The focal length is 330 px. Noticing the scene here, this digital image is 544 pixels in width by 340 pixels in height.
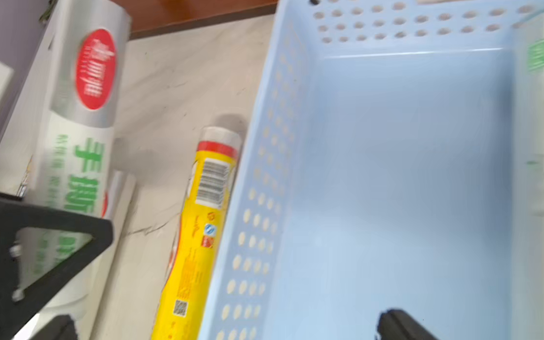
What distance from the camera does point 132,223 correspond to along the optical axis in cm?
35.3

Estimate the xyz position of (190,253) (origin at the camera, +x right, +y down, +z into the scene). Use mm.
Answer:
(-70, 65, 273)

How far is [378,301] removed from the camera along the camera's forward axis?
25.0cm

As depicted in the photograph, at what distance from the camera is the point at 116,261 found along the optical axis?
1.133 feet

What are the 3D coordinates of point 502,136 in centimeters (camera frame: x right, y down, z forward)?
(15.7, -2.3, 25.2)

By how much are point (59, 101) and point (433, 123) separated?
0.272 metres

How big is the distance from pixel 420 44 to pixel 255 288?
0.221 meters

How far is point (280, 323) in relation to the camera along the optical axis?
270mm

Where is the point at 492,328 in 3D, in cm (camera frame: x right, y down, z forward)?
(13.0, 8.7, 22.6)

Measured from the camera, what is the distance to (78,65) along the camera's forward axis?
197 millimetres

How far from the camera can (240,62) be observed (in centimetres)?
36.4

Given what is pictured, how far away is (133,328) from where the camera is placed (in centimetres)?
31.4

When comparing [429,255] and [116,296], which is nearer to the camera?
[429,255]

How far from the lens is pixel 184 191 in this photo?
0.340 m

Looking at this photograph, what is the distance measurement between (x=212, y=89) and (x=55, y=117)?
0.645 feet

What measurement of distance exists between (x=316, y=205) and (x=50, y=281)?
19.9cm

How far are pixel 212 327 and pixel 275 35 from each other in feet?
0.640

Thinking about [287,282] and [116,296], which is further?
[116,296]

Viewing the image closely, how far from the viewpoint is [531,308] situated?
19.4cm

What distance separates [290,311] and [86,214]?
0.553 feet

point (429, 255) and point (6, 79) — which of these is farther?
point (429, 255)

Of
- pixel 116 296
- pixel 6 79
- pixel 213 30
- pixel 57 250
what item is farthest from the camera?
pixel 213 30

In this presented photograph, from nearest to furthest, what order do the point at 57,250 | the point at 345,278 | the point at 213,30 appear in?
the point at 57,250 → the point at 345,278 → the point at 213,30
